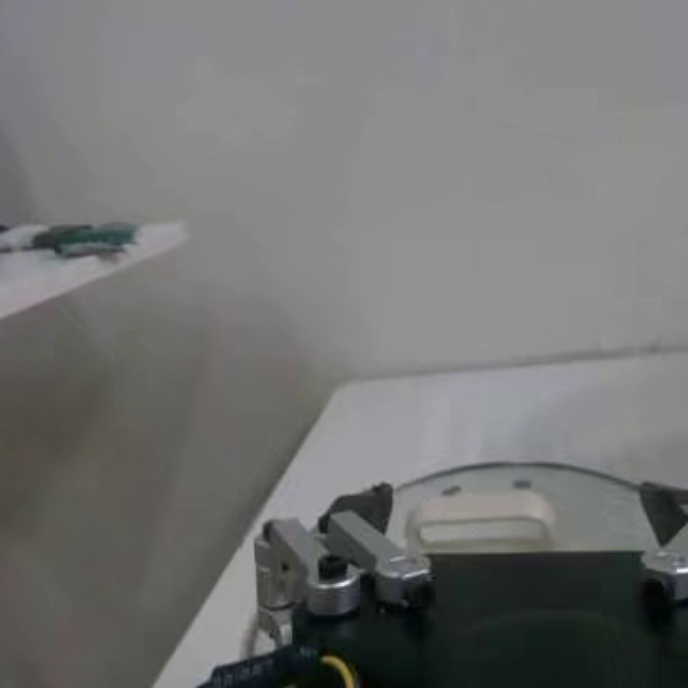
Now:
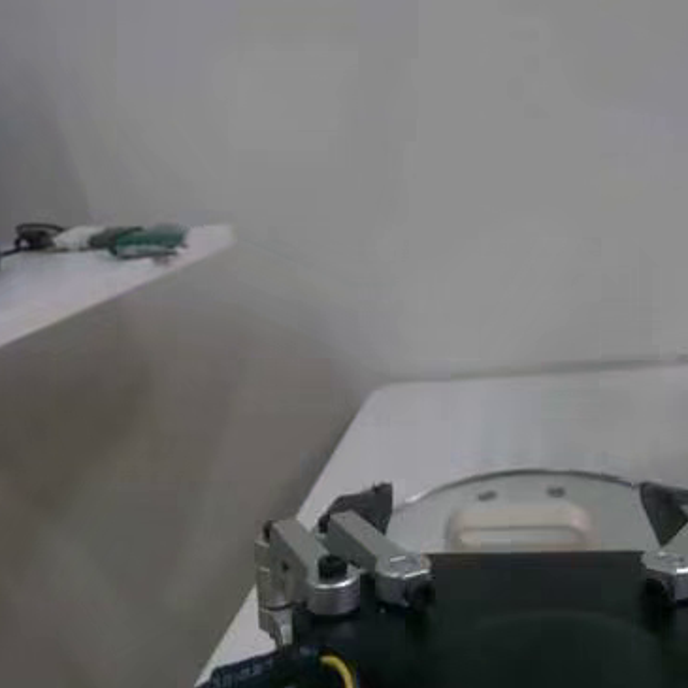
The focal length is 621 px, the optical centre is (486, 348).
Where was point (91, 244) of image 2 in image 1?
[35, 243]
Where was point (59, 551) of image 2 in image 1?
[18, 563]
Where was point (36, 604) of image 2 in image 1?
out of view
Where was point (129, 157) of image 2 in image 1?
[77, 153]
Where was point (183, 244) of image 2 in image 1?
[133, 241]
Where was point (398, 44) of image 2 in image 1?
[354, 33]
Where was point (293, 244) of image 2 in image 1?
[252, 240]
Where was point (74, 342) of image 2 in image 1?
[26, 346]
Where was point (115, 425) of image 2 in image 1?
[73, 430]
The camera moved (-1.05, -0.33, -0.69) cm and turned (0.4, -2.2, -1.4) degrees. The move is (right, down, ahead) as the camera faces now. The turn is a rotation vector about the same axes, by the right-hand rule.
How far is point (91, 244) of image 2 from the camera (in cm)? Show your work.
In image 1: (35, 243)
Lens distortion: small
With the camera's turn undone = (35, 243) rotated by (-0.4, 2.2, 1.4) degrees = (73, 240)
Parallax in x = 73 − 91 = -18 px
Pixels from centre = 73 − 486 = -413 px
Depth = (focal length × move right − pixels from centre × move ahead) / parallax = (621 × (-1.05) − (-413) × (-0.69)) / (-18) = (-652.05 − 284.97) / (-18) = -937.02 / (-18) = 52.1 cm
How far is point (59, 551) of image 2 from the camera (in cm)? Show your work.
In image 1: (18, 563)
Lens distortion: too large to triangulate
Estimated depth ≈ 85.9 cm
